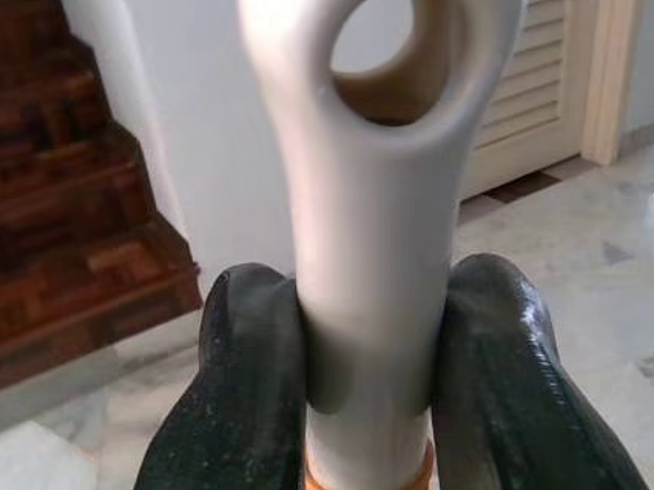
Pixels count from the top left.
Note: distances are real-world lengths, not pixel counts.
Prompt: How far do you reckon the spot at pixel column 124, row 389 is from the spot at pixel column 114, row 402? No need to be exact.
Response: 4 cm

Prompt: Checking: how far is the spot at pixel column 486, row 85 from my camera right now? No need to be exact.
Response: 7 cm

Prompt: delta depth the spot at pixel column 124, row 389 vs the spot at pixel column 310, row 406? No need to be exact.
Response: 107 cm

